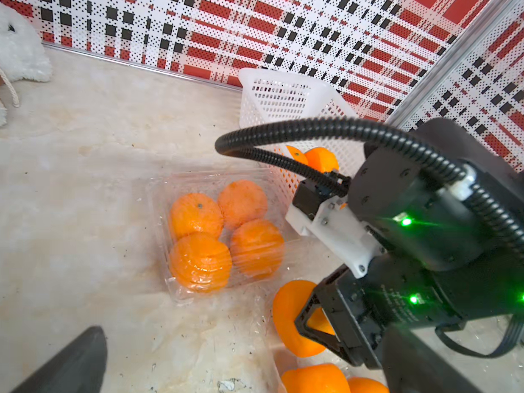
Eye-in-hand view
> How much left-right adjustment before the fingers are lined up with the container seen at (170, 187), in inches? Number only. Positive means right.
-4.5
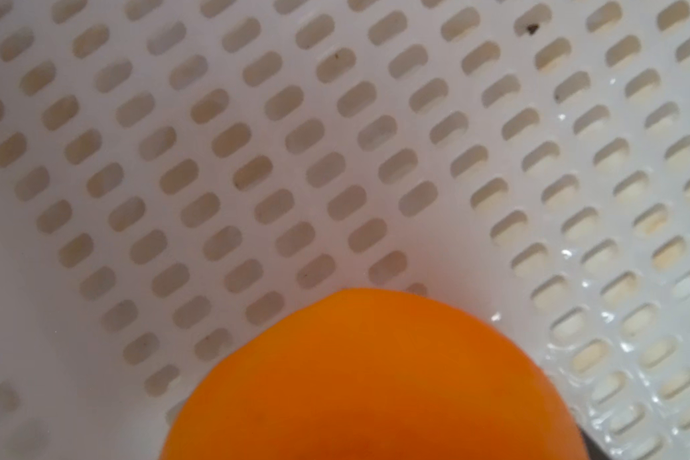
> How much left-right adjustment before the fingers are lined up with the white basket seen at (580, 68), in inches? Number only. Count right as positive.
2.0
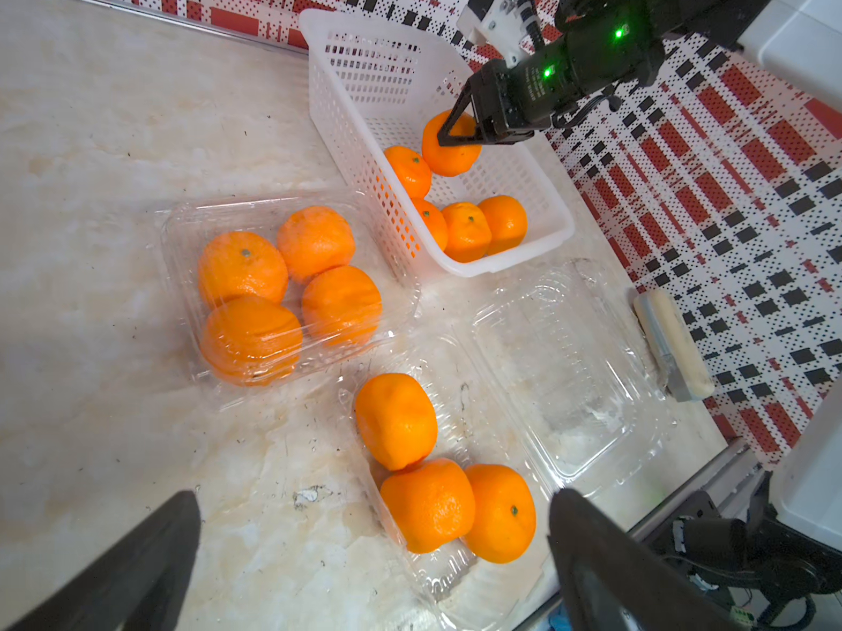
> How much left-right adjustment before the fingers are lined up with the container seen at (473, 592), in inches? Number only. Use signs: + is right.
3.4
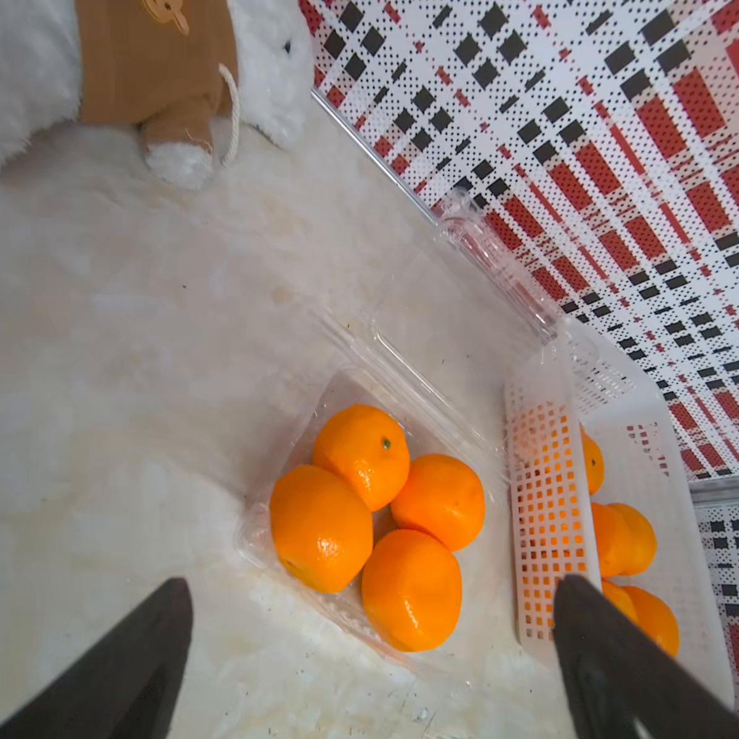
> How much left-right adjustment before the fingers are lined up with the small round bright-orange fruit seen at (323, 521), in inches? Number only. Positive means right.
-1.1
